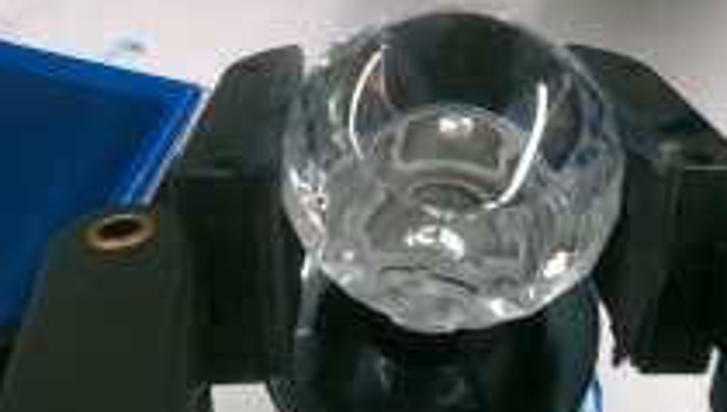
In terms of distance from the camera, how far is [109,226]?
3.09 inches

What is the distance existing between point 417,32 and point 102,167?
0.145 m

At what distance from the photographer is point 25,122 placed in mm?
223

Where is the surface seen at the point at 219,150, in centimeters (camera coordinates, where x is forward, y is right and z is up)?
(8.2, -1.5, 0.6)

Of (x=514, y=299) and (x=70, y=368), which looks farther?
(x=514, y=299)

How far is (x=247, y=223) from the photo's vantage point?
80 millimetres

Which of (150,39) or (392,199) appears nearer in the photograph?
(392,199)

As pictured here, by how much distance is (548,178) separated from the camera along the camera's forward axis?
86 mm

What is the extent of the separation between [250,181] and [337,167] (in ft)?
0.042

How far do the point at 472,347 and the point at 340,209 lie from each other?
0.102 feet

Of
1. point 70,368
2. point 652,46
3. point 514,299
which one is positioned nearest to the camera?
point 70,368

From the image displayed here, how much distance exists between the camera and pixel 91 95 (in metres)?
0.228

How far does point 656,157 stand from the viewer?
79 millimetres

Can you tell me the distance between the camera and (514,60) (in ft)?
0.300

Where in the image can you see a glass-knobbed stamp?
[448,167]

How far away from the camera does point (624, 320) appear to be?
88 mm

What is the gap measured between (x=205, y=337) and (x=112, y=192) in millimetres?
141

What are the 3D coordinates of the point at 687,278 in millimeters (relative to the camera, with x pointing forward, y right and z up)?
(81, 35, -8)
